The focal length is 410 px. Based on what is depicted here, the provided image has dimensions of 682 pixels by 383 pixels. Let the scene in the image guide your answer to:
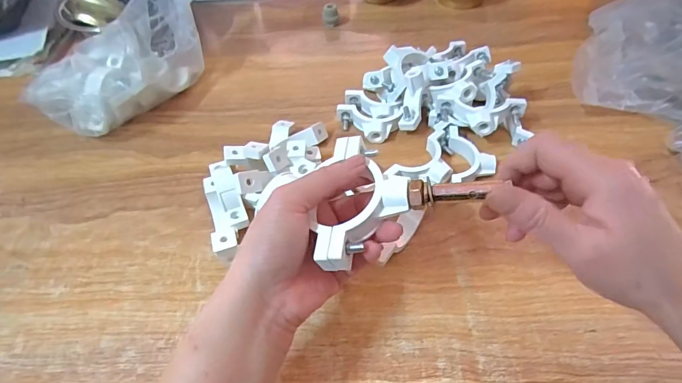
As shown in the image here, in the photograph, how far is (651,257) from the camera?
0.186 metres

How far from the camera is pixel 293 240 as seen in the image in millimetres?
233

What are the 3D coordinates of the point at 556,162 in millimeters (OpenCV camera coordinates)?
(111, -15, 207)

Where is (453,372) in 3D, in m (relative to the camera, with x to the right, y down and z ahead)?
(0.077, 0.124, 0.279)

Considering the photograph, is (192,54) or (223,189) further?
(192,54)

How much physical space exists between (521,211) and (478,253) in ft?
0.469

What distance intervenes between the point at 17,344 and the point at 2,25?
18.33 inches

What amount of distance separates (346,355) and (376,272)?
0.226 ft

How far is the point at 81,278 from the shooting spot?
34.6 centimetres

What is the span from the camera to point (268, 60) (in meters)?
0.547

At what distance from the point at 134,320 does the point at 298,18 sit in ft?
1.585

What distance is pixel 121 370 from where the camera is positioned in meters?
0.295

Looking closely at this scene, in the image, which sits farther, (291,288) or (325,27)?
(325,27)

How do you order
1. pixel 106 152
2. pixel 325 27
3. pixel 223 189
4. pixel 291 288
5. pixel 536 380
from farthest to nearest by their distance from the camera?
pixel 325 27 > pixel 106 152 > pixel 223 189 > pixel 536 380 > pixel 291 288

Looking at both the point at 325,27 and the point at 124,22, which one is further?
the point at 325,27

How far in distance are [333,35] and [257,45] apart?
0.363ft

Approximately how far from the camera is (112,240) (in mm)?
372

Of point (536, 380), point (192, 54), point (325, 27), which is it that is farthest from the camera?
point (325, 27)

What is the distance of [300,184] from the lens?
0.237 m

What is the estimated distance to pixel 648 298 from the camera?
0.190 meters

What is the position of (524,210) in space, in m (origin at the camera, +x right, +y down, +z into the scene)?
(0.091, 0.009, 0.200)

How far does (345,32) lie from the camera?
23.48 inches

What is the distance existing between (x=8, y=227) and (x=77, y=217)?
60mm
